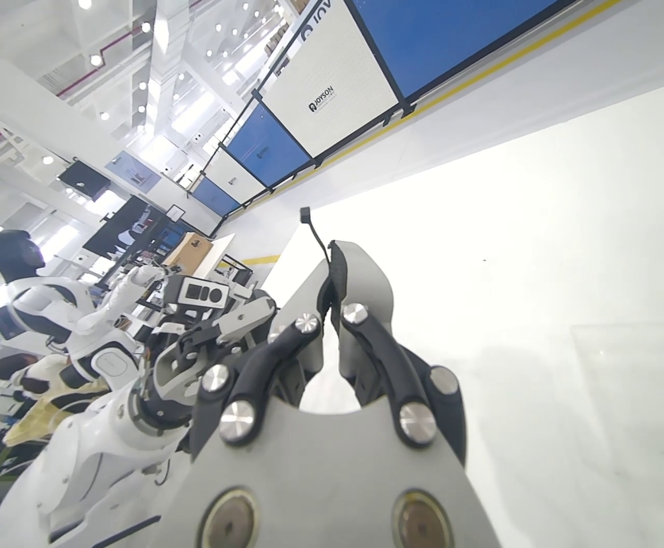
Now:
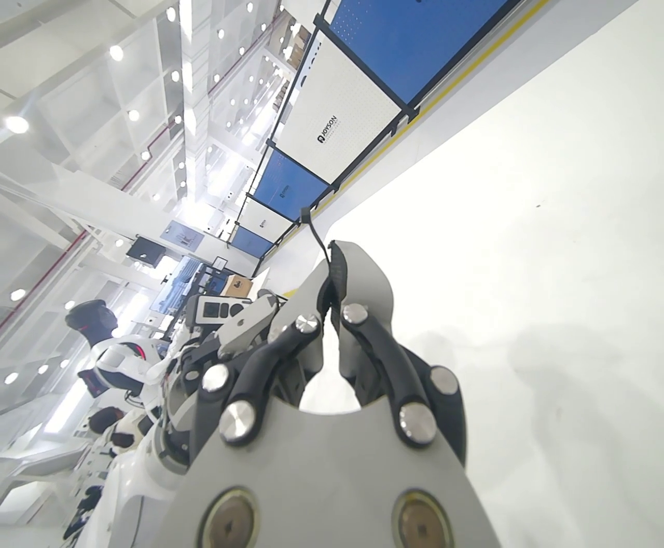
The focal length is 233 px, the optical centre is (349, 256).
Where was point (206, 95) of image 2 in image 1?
[186, 8]
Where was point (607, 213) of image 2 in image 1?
[526, 289]
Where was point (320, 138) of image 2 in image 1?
[312, 106]
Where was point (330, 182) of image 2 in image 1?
[312, 156]
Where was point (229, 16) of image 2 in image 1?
out of view
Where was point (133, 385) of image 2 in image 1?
[58, 332]
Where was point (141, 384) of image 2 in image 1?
[68, 332]
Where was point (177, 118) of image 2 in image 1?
[145, 26]
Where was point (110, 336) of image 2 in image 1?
[33, 275]
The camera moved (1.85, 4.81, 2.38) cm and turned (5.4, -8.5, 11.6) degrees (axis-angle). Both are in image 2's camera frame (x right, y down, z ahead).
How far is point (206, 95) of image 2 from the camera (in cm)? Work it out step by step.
Same point in image 1: (186, 8)
Lens distortion: small
With the camera's turn undone = (186, 8) rotated by (-5.4, 8.5, -11.6) degrees = (207, 97)
Parallax in y = 97 − 95 = 2 px, too small to triangulate
Depth ≈ 447.3 cm
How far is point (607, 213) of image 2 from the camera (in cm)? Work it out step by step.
Same point in image 1: (526, 289)
Lens distortion: small
With the camera's turn undone = (526, 289) rotated by (-5.4, 8.5, -11.6) degrees = (597, 272)
Parallax in y = 272 − 213 = 59 px
Pixels from centre = 272 − 256 = 16 px
Depth = (focal length × move down − pixels from centre × move ahead) / parallax = (233 × 4.81 − 16 × 2.38) / 59 = (1120.73 − 38.08) / 59 = 1082.65 / 59 = 18.4 cm
